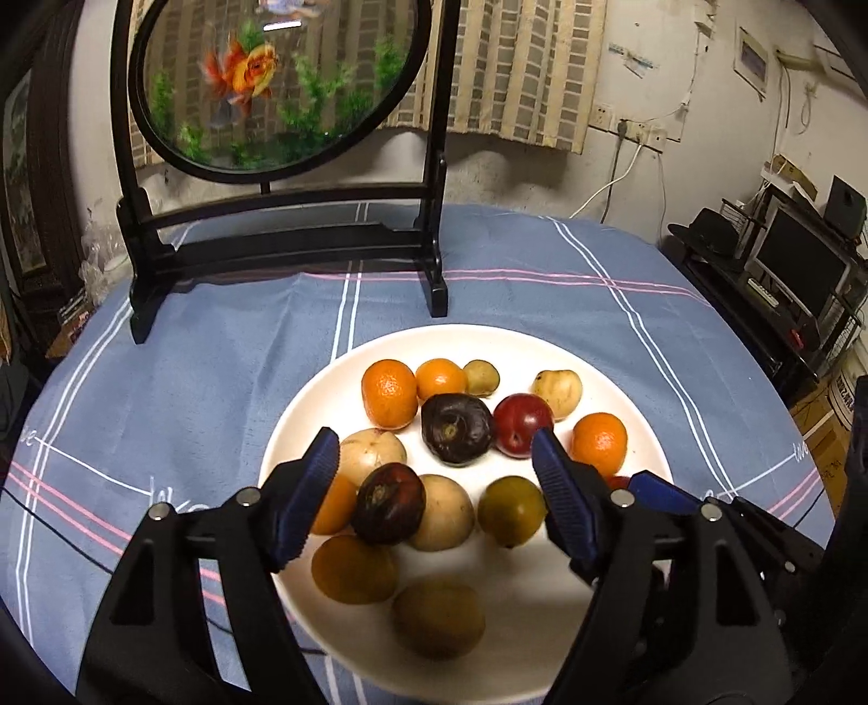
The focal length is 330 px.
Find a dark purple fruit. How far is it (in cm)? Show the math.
Location: (456, 429)
Opposite edges: (455, 393), (460, 466)
Size in pixels = sqrt((460 - 455)^2 + (466 - 393)^2) = 73 px
Real size: about 4.4 cm
Depth = focal length * real size / size in pixels = 330 * 4.4 / 73 = 19.9 cm
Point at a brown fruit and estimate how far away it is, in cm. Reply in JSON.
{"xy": [388, 505], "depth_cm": 13.6}
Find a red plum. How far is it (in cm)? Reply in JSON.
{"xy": [521, 426], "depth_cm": 19.1}
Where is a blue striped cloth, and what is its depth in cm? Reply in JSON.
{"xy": [190, 391], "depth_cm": 21.7}
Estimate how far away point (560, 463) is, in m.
0.091
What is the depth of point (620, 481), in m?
0.160
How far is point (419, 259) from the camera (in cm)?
35.1
